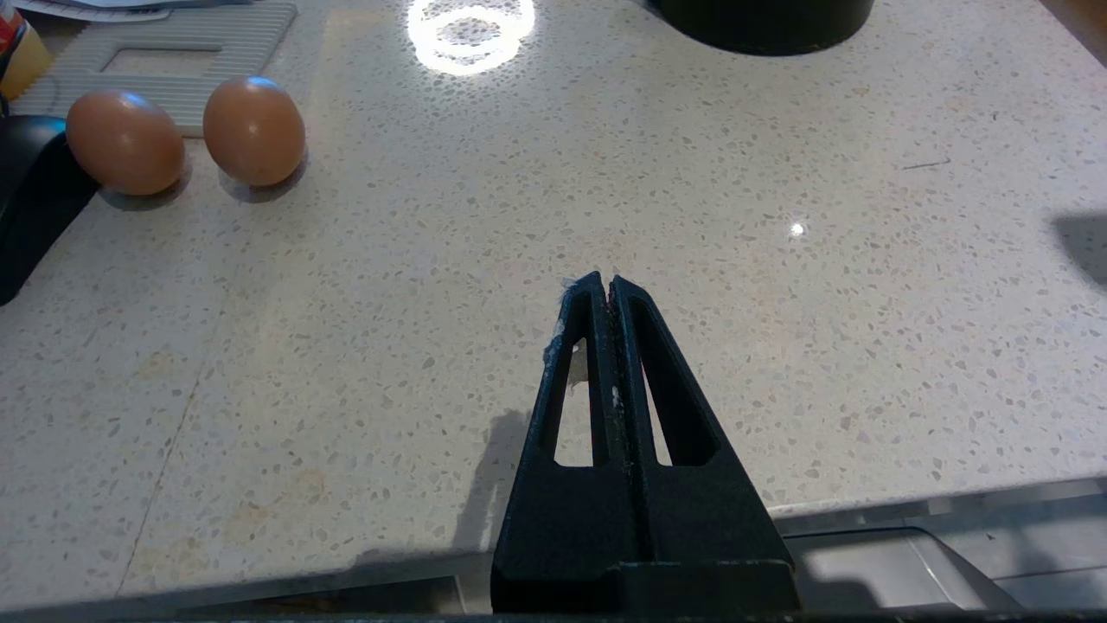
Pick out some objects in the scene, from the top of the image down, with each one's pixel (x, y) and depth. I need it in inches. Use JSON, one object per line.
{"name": "gray ridged trivet", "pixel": [244, 38], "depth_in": 13.6}
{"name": "brown egg", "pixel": [253, 130], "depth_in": 10.0}
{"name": "brown egg", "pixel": [127, 143], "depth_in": 10.0}

